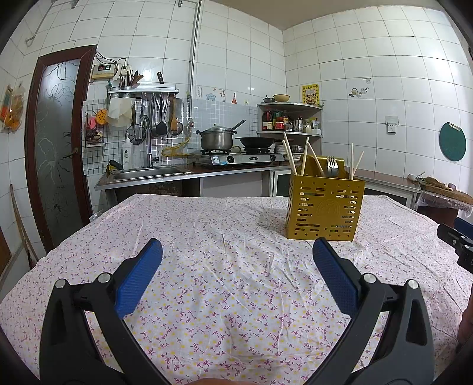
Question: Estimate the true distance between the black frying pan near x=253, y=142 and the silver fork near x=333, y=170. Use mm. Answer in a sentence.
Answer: I'd say 1224 mm.

